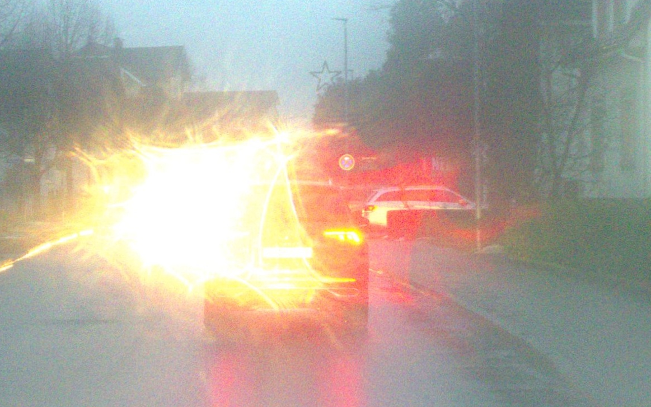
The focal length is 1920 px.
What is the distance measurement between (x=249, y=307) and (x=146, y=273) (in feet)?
3.69

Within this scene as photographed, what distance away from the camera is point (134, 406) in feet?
45.5

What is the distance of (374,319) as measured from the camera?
1995 cm

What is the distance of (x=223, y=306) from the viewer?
19958 millimetres

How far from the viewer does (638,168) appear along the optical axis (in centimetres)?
4469

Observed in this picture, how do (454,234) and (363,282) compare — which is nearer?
(363,282)

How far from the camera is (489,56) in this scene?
4341 centimetres

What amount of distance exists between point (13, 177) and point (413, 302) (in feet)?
185

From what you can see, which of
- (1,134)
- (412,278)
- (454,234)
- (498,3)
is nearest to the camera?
(412,278)

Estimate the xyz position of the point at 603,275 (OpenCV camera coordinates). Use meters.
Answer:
(4.24, 1.09, 29.20)

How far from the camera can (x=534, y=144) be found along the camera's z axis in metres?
43.9

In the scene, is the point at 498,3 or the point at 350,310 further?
the point at 498,3

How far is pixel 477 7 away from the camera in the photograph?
43.7 m

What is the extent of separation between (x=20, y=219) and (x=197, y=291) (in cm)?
4590

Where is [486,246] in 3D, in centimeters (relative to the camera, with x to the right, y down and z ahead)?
(360, 95, 4288)

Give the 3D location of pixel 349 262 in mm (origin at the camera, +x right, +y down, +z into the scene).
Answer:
(243, 614, 20001)

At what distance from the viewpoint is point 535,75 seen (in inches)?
1659

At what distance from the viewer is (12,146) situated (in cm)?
7469

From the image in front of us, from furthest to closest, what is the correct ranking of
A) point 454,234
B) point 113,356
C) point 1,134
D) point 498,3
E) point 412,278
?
1. point 1,134
2. point 454,234
3. point 498,3
4. point 412,278
5. point 113,356

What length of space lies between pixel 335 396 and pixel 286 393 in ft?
1.67

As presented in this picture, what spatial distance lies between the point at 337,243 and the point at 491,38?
25.9 metres

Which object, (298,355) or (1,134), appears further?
(1,134)

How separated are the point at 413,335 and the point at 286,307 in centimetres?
135
